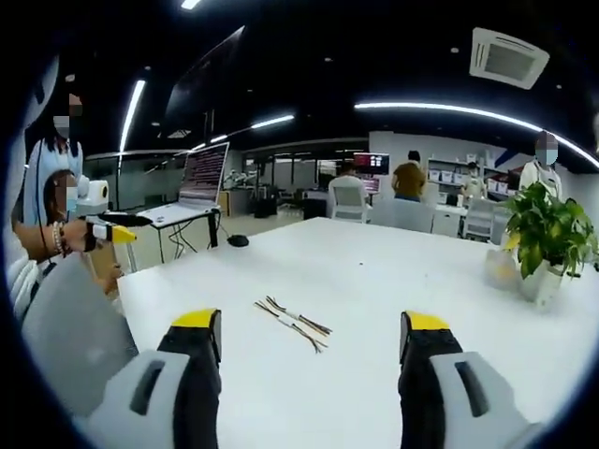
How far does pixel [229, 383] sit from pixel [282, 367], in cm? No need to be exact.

around 8 centimeters

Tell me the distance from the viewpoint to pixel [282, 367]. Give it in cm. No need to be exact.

around 23 centimeters

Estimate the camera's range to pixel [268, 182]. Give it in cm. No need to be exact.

around 553 centimeters

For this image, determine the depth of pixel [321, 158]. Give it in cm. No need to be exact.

around 539 centimeters

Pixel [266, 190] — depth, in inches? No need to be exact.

around 214 inches

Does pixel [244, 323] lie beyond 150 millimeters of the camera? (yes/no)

yes

